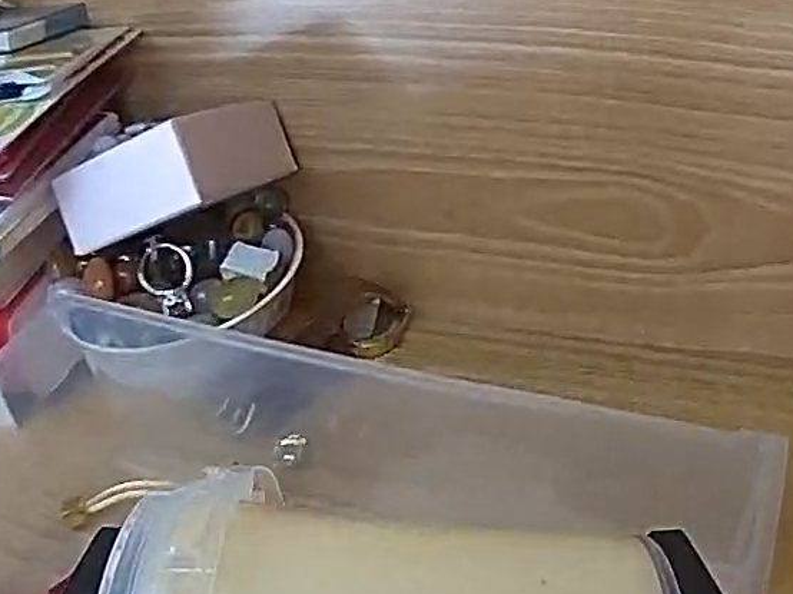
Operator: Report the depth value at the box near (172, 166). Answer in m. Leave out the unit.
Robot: 0.311
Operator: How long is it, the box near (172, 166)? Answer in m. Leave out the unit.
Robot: 0.098
